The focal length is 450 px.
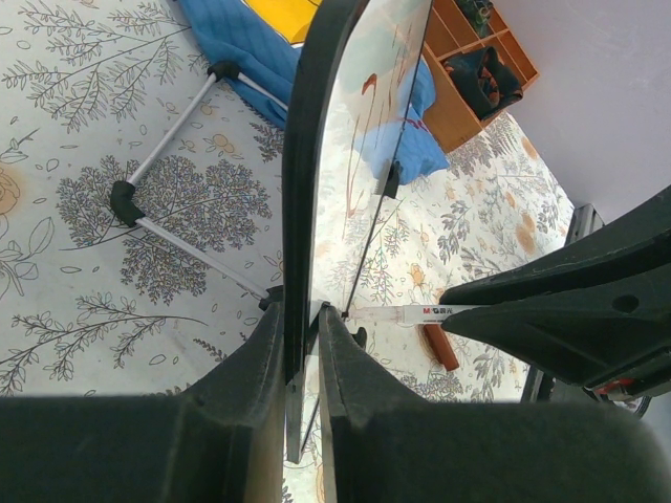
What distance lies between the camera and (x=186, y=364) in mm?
225

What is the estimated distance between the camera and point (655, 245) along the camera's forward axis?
8.07 inches

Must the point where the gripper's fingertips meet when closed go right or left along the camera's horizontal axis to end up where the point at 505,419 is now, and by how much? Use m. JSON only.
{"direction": "right", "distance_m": 0.023}

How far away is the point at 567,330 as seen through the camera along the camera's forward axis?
0.722 feet

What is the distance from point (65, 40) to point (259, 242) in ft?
0.537

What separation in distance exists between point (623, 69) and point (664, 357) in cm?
64.2

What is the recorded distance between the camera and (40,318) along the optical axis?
19.0 cm

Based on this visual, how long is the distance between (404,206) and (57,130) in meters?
0.281

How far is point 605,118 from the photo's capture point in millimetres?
730

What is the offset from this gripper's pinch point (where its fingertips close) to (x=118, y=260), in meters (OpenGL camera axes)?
(-0.100, 0.016, -0.075)

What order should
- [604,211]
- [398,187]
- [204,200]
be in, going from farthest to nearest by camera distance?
[604,211], [398,187], [204,200]

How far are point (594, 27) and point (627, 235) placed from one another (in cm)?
62.1

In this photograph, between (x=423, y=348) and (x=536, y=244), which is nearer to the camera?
(x=423, y=348)

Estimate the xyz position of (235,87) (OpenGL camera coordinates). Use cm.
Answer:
(-7.4, 12.1, -32.8)

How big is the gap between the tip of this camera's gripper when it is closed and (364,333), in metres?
0.170

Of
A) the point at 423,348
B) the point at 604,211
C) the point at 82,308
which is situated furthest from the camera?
the point at 604,211

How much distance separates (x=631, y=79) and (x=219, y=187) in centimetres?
68.8

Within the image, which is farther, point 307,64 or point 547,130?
point 547,130

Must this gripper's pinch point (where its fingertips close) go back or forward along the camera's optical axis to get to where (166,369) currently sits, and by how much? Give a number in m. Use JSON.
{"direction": "forward", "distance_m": 0.068}

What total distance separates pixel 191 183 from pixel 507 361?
324mm

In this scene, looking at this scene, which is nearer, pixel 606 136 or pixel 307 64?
pixel 307 64

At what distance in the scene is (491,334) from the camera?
9.22 inches

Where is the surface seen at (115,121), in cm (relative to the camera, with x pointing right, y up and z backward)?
(-12.8, 7.6, -25.4)

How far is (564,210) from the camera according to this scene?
0.705m

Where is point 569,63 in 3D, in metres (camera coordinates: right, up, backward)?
(0.361, 0.291, -0.715)

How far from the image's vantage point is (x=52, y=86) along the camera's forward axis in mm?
237

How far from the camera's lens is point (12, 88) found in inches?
8.71
